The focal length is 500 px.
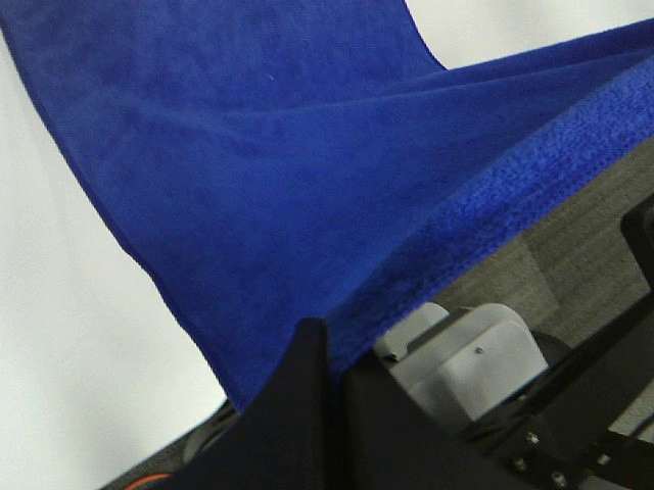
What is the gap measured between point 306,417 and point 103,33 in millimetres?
393

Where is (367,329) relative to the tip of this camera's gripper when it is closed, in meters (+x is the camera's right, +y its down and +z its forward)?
(0.008, -0.011, -0.020)

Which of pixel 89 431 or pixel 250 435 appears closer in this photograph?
pixel 250 435

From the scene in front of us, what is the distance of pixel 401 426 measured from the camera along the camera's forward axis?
0.242 feet

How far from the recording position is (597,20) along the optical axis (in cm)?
57.8

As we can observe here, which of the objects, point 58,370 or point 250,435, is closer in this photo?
point 250,435

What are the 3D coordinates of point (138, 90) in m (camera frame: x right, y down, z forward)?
(-0.142, -0.101, 0.386)

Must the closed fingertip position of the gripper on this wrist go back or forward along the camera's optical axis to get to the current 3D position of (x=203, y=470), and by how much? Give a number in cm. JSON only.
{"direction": "back", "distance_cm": 5.8}

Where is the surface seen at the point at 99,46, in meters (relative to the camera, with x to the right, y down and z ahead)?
(-0.171, -0.134, 0.385)

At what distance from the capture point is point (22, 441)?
33.2 cm

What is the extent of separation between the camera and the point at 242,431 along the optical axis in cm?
7.3

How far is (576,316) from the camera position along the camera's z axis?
1.40 metres

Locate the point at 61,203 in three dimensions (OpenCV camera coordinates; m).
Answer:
(-0.189, -0.014, 0.366)

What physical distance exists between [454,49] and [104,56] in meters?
0.32

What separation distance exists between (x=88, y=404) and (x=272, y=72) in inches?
11.25

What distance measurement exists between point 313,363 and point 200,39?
1.223 feet

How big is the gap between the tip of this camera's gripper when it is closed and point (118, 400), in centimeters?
29.1

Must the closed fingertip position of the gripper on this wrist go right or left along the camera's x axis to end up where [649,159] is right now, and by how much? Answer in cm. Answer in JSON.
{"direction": "right", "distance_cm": 100.4}

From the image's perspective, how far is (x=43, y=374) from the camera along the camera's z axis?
34.3cm

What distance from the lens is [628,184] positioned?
60.40 inches

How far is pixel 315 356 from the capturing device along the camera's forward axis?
96mm

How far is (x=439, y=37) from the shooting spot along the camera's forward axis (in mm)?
502

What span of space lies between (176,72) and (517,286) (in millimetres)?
1175

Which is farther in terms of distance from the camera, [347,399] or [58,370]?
[58,370]

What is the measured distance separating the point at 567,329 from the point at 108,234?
133.2 cm
